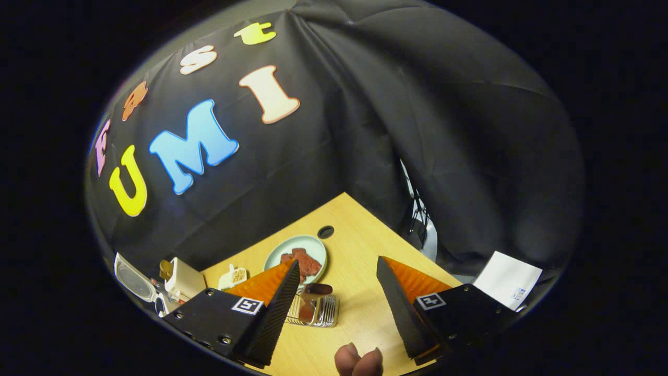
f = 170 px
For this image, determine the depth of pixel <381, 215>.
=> Approximately 819 mm.
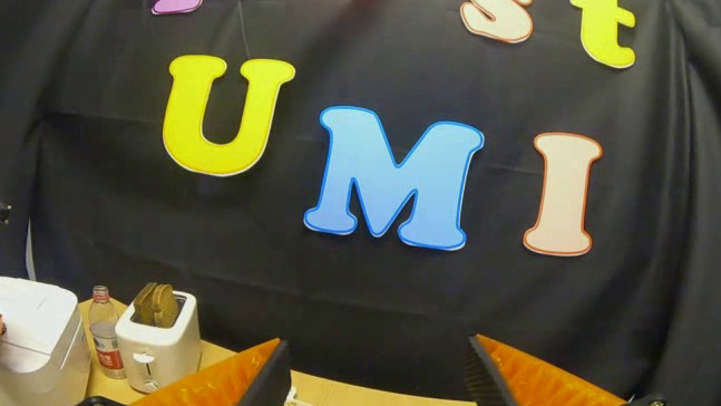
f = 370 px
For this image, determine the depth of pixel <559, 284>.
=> Approximately 735 mm.
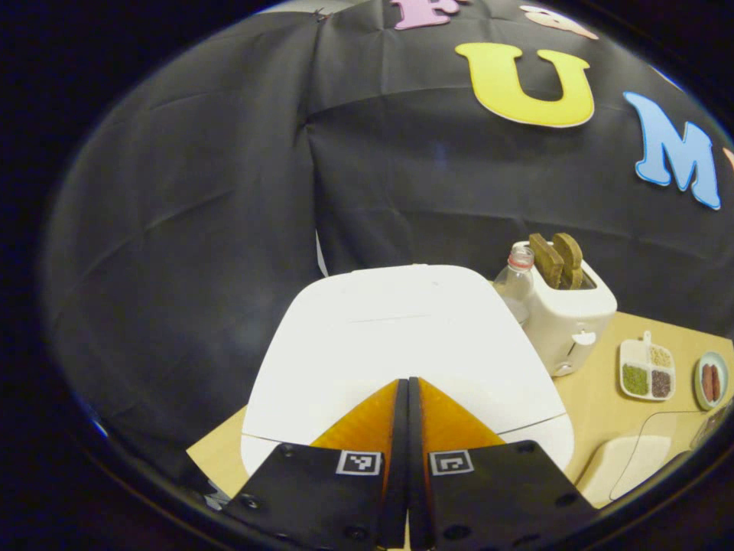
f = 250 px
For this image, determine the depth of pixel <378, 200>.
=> Approximately 713 mm.
